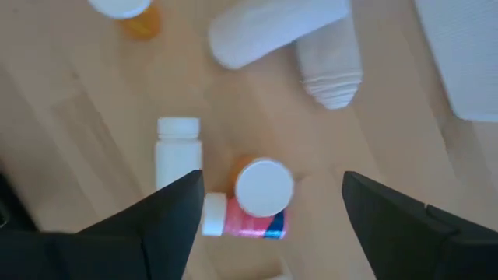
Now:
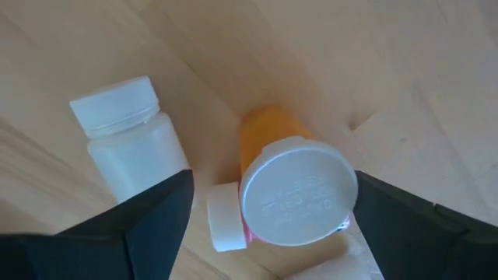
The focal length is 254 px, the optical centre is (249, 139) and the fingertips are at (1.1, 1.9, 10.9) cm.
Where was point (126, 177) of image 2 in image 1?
[169, 164]
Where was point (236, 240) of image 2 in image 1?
[218, 225]
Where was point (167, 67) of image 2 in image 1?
[206, 118]
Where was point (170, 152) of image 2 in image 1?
[198, 158]
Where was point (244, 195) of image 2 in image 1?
[239, 180]
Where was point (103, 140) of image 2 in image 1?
[167, 140]
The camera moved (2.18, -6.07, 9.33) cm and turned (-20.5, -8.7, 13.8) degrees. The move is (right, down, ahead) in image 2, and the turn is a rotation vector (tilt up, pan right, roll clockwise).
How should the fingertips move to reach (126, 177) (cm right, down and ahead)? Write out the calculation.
In image 1: (169, 164)
Lens distortion: small
Corrected for the turn = (169, 164) rotated by (20.5, 8.7, -13.8) degrees = (206, 87)
Disparity in y = 87 - 177 = -90 px
Pixels from centre = 87 - 139 = -52 px
Depth = (focal length × move down - pixels from centre × move ahead) / disparity = (254 × (-6.07) - (-52) × 9.33) / (-90) = (-1541.78 - (-485.16)) / (-90) = -1056.62 / (-90) = 11.7 cm
Right of the camera = (x - centre x) × depth / focal length = (126 - 249) × 11.7 / 254 = -5.7 cm
Down from the camera = (y - centre y) × depth / focal length = (177 - 139) × 11.7 / 254 = 1.8 cm
Offset = (right, down, depth) - fingertips = (-5.7, 1.8, 11.7) - (1.1, 1.9, 10.9) = (-6.8, -0.1, 0.8) cm
Would closing now pinch that exact spot? no
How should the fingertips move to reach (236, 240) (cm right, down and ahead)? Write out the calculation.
In image 1: (218, 225)
Lens distortion: small
Corrected for the turn = (218, 225) rotated by (20.5, 8.7, -13.8) degrees = (267, 132)
Disparity in y = 132 - 240 = -108 px
Pixels from centre = 132 - 139 = -7 px
Depth = (focal length × move down - pixels from centre × move ahead) / disparity = (254 × (-6.07) - (-7) × 9.33) / (-108) = (-1541.78 - (-65.31)) / (-108) = -1476.47 / (-108) = 13.7 cm
Right of the camera = (x - centre x) × depth / focal length = (236 - 249) × 13.7 / 254 = -0.7 cm
Down from the camera = (y - centre y) × depth / focal length = (240 - 139) × 13.7 / 254 = 5.4 cm
Offset = (right, down, depth) - fingertips = (-0.7, 5.4, 13.7) - (1.1, 1.9, 10.9) = (-1.8, 3.5, 2.8) cm
Would closing now pinch that exact spot? no
